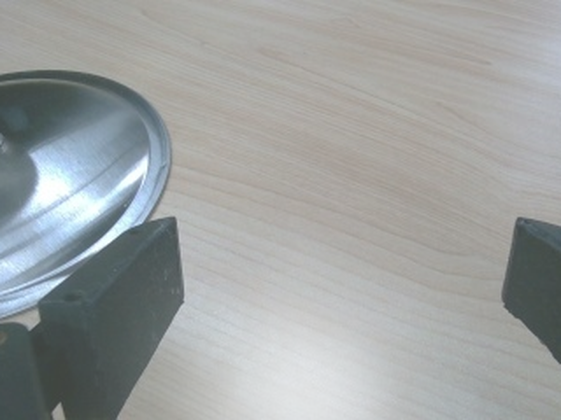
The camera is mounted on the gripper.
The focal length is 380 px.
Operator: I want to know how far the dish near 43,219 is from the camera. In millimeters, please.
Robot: Around 164 mm
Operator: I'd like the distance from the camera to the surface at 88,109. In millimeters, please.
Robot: Around 200 mm
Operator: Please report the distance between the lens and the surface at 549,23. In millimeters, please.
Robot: Around 264 mm
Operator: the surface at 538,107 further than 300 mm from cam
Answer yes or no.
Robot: No
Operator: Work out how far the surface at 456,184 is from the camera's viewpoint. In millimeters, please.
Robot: Around 179 mm
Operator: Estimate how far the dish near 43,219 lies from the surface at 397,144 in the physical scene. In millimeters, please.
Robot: Around 165 mm
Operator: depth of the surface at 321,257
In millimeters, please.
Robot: Around 157 mm
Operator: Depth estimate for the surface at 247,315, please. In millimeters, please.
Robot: Around 144 mm
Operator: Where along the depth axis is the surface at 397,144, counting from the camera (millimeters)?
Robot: Around 194 mm
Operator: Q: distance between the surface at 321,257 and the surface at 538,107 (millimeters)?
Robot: Around 166 mm
